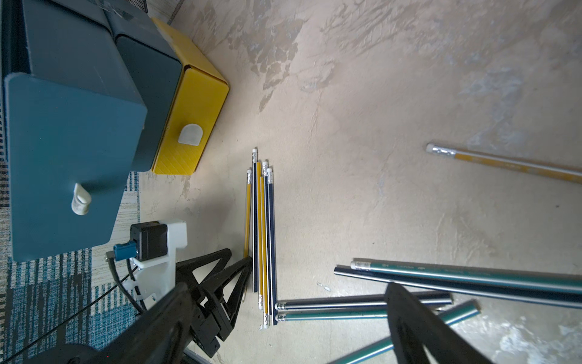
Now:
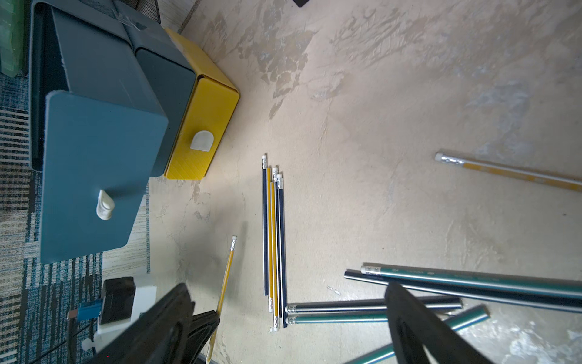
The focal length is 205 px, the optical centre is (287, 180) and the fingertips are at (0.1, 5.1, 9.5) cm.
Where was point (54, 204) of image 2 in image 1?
[24, 198]
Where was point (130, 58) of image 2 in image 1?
[108, 45]
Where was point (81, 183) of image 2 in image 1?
[54, 175]
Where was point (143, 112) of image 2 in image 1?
[118, 100]
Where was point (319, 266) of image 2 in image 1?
[309, 262]
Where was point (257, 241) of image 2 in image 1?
[247, 237]
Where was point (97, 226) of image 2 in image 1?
[74, 221]
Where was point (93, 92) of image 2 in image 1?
[60, 76]
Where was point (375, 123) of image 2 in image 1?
[366, 113]
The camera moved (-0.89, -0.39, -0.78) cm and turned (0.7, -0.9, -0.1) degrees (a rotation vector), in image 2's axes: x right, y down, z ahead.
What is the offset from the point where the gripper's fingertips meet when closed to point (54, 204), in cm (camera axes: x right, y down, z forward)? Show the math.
Same point in image 1: (24, 198)
Lens distortion: small
With the camera's turn undone = (24, 198) rotated by (-0.7, 0.9, 0.1) degrees = (32, 200)
Shift in x = 32 - 54 = -22 px
Pixels from centre = 32 - 287 = -255 px
Depth = (focal length * move right - pixels from centre * move ahead) / shift = (205 * (-0.89) - (-255) * (-0.78)) / (-22) = (-182.45 - 198.9) / (-22) = -381.35 / (-22) = 17.3 cm
Right of the camera: about -19.8 cm
Down from the camera: about 1.9 cm
Offset = (right, down, depth) - fingertips = (-19.8, 1.9, 17.3) - (0.1, 5.1, 9.5) = (-19.9, -3.2, 7.8) cm
Between the fingers? no
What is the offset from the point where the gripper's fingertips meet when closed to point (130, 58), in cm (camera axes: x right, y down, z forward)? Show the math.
Same point in image 1: (108, 45)
Lens distortion: small
With the camera's turn undone = (108, 45) rotated by (-0.7, 0.9, 0.1) degrees = (115, 50)
Shift in x = 115 - 130 = -15 px
Pixels from centre = 115 - 287 = -172 px
Depth = (focal length * move right - pixels from centre * move ahead) / shift = (205 * (-0.89) - (-172) * (-0.78)) / (-15) = (-182.45 - 134.16) / (-15) = -316.61 / (-15) = 21.1 cm
Right of the camera: about -16.2 cm
Down from the camera: about -11.7 cm
Offset = (right, down, depth) - fingertips = (-16.2, -11.7, 21.1) - (0.1, 5.1, 9.5) = (-16.3, -16.8, 11.6) cm
Between the fingers? no
